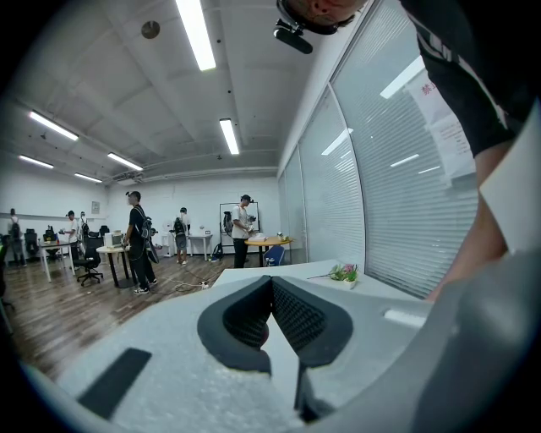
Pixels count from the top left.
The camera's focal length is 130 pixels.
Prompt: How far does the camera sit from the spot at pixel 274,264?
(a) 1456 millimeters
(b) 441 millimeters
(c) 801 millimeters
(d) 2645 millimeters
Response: (a) 1456 millimeters

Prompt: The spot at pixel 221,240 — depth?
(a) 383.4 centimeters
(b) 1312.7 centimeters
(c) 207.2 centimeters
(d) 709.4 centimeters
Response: (a) 383.4 centimeters

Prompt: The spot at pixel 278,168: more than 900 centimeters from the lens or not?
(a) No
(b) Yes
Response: (a) No

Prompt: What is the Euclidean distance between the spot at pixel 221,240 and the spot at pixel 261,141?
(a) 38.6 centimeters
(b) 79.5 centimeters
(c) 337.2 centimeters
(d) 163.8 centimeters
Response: (c) 337.2 centimeters

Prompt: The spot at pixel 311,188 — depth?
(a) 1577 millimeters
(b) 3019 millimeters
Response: (a) 1577 millimeters

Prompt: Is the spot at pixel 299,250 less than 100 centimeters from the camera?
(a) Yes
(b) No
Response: (b) No

